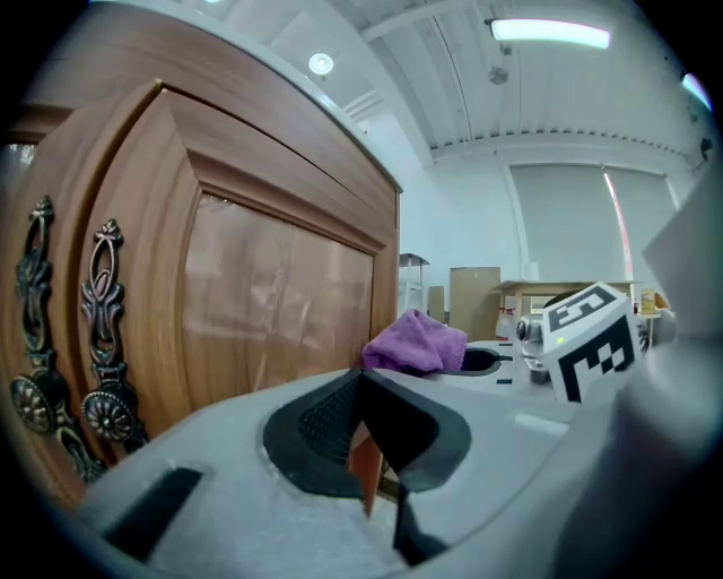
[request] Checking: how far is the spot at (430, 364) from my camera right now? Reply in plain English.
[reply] Somewhere near 14.0 cm.
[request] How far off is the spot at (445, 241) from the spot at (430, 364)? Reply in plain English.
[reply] It comes to 236.8 cm.
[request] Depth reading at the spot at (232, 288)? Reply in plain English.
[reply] Depth: 8.2 cm.
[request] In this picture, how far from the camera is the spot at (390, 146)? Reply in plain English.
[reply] Maybe 277.4 cm.
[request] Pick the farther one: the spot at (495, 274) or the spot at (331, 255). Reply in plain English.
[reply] Farther: the spot at (495, 274)
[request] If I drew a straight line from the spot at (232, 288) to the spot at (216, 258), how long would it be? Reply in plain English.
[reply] It comes to 1.9 cm.
